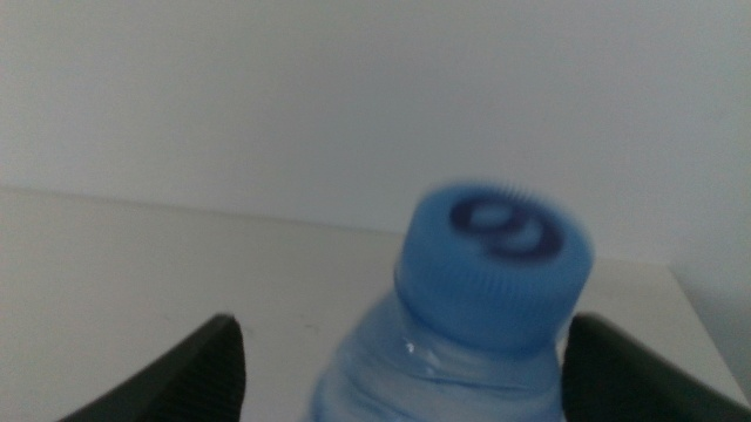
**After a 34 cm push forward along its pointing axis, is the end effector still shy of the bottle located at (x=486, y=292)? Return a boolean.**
False

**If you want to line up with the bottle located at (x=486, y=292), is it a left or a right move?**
right

